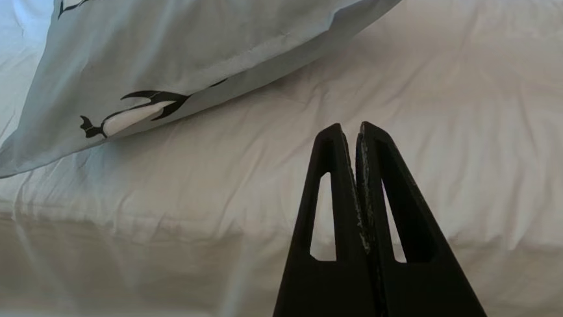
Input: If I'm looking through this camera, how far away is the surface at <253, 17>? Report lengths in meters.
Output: 0.360 meters
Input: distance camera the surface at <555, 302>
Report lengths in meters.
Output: 0.337 meters
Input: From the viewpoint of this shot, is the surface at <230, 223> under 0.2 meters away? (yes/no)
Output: no
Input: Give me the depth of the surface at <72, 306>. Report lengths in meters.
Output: 0.548 meters
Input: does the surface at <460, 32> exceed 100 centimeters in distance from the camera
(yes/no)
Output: no
